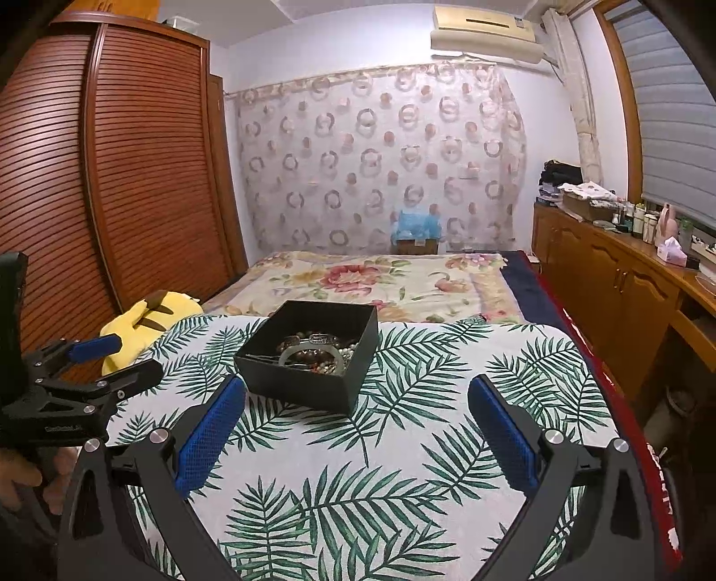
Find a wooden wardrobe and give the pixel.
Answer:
(112,178)

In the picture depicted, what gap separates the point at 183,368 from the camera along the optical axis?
1.132 feet

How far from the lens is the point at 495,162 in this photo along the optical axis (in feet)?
5.536

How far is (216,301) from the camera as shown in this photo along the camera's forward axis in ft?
3.426

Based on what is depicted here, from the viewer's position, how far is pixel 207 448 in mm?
75

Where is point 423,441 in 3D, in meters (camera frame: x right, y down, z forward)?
(0.061, 0.127, 0.223)

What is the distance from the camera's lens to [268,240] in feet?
7.703

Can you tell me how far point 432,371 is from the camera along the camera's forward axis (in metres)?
0.304

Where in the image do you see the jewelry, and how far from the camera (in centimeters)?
[315,352], 32.0 centimeters

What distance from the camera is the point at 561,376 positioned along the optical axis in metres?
0.253

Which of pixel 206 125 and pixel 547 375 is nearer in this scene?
pixel 547 375

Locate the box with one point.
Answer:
(309,380)

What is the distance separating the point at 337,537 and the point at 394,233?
213.1 centimetres

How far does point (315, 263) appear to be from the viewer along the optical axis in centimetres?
146.1

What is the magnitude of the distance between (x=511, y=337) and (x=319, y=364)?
0.257 metres

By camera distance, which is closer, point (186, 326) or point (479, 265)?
point (186, 326)

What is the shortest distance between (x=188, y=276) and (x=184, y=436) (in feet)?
4.087

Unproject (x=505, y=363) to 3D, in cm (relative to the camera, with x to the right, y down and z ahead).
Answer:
(18.0, 7.5, 29.4)

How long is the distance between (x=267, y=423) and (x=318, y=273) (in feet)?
3.773

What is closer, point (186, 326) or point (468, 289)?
point (186, 326)
